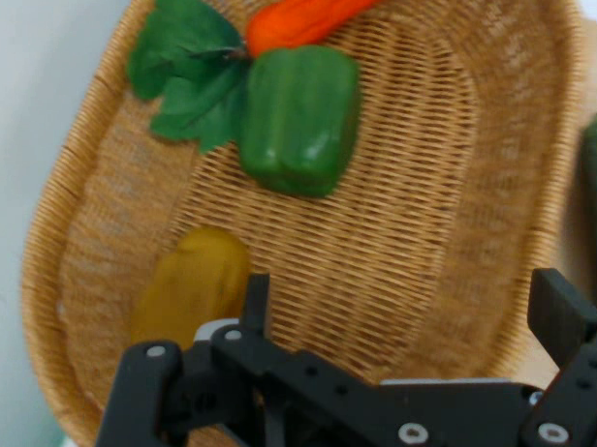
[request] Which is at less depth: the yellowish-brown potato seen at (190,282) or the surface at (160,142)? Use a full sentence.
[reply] Weighing the yellowish-brown potato seen at (190,282) against the surface at (160,142) for camera distance, the nearer is the yellowish-brown potato seen at (190,282).
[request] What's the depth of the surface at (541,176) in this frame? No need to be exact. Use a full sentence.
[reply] As far as I can tell, the surface at (541,176) is 28 centimeters from the camera.
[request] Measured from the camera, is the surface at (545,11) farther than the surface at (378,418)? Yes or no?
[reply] Yes.
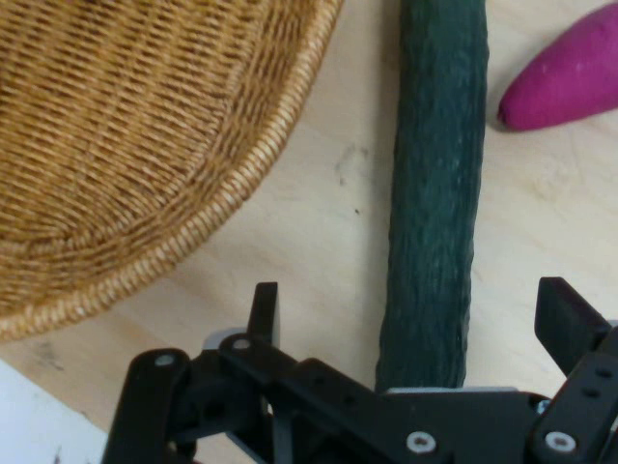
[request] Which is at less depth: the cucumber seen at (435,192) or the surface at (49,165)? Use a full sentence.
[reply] Weighing the cucumber seen at (435,192) against the surface at (49,165) for camera distance, the nearer is the cucumber seen at (435,192).
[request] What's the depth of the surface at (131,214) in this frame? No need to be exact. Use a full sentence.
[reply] As far as I can tell, the surface at (131,214) is 27 centimeters from the camera.
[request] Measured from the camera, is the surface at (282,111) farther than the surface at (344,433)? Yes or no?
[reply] Yes.
